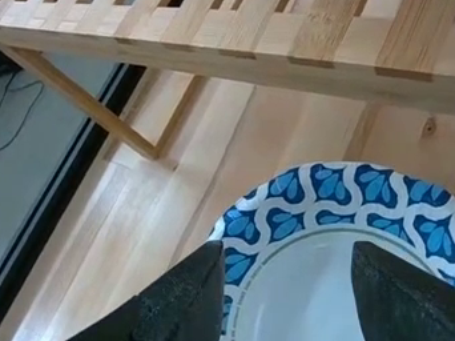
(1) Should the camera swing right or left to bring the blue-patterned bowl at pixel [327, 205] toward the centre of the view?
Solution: right
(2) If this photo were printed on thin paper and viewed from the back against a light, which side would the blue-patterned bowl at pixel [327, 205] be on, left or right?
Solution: left
